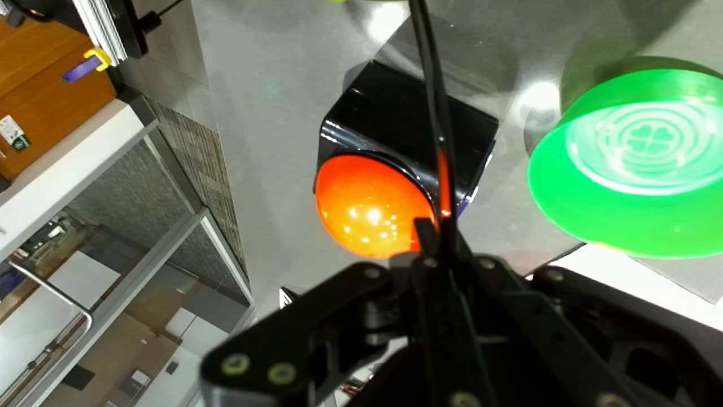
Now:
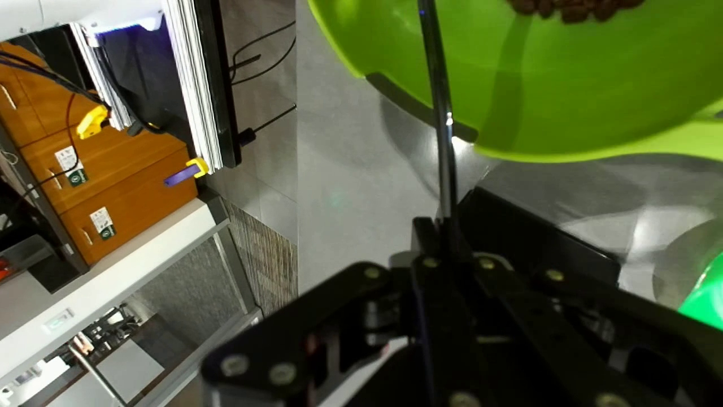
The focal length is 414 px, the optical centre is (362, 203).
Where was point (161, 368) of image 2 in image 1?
[117, 274]
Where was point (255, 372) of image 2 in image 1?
on the gripper
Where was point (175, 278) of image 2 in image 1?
[112, 186]
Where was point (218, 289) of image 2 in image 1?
[161, 193]
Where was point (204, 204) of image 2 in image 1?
[127, 105]
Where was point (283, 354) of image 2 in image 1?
on the gripper
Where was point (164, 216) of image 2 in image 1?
[82, 121]
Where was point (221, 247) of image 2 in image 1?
[155, 150]
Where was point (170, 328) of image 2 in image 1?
[118, 236]
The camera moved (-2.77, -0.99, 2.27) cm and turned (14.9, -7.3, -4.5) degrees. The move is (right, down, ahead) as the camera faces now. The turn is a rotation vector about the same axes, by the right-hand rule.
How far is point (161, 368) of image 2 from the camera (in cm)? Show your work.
Same point in image 1: (117, 274)
Lens distortion: small
Without the rotation = (117, 274) rotated by (-14.9, 7.3, 4.5) degrees = (160, 365)
Disparity in y = 365 − 368 = -3 px, too small to triangulate
Depth by eye ≈ 416.1 cm
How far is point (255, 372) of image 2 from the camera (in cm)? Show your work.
Same point in image 1: it moves with the camera, so can't triangulate
Depth by eye ≈ 8.3 cm
